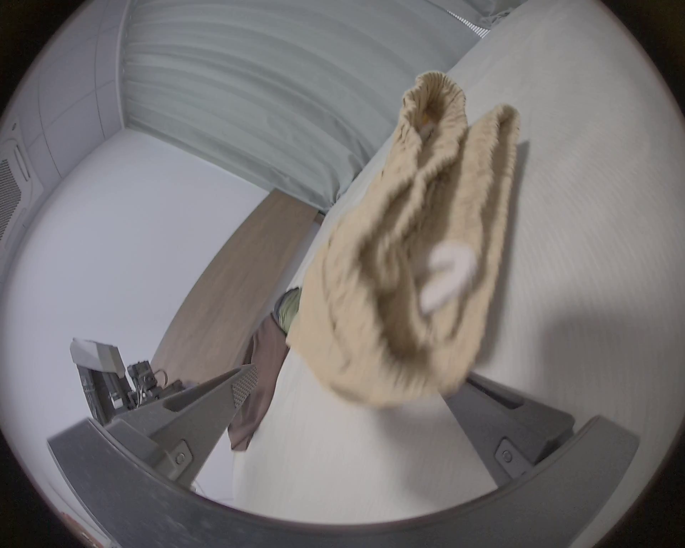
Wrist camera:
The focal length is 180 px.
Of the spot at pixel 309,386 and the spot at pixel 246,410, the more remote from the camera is the spot at pixel 246,410.
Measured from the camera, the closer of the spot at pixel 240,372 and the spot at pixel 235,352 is the spot at pixel 240,372.
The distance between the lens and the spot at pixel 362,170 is 41.1 inches.
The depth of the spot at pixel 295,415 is 7.6 inches.
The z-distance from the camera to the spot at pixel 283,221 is 48.1 inches.
